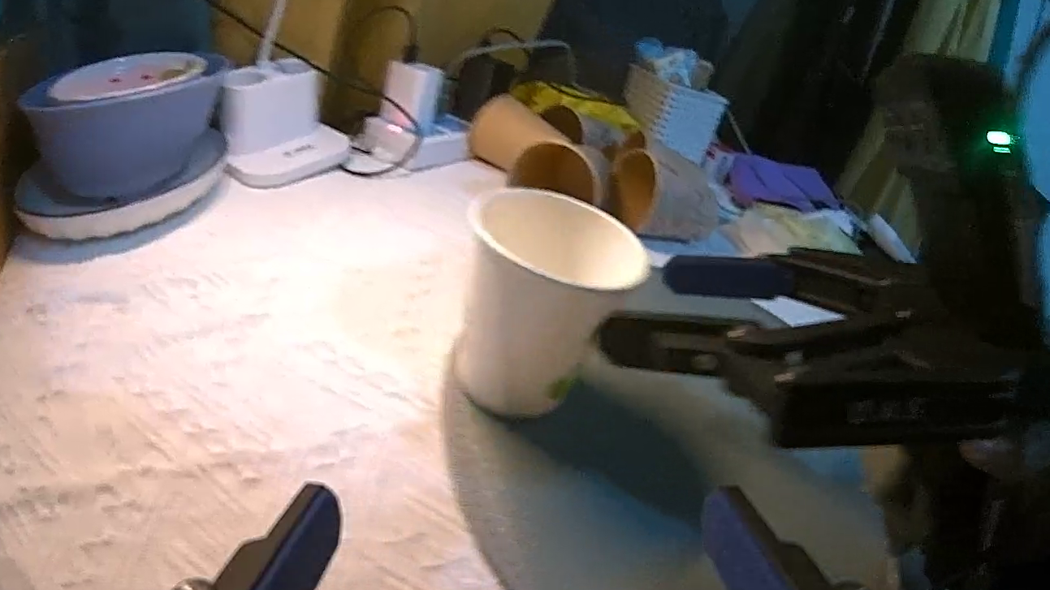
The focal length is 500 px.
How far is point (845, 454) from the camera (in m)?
0.265
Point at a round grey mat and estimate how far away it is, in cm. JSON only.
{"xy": [651, 533], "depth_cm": 19.6}
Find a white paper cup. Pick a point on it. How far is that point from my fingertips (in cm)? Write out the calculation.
Where the fingertips would meet: at (516, 489), depth ≈ 13.1 cm
White paper cup: at (537, 310), depth ≈ 17.5 cm
Forward = object depth - fingertip depth = 17.5 - 13.1 = 4.4 cm
Right of the fingertips ≈ 0.7 cm
Down from the fingertips ≈ -5.2 cm
Straight-line distance = √(forward² + right² + down²) = √(4.4² + 0.7² + (-5.2)²) = 6.8 cm
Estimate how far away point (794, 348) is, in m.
0.123
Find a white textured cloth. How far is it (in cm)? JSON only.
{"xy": [196, 387], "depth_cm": 18.3}
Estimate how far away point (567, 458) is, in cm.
21.5
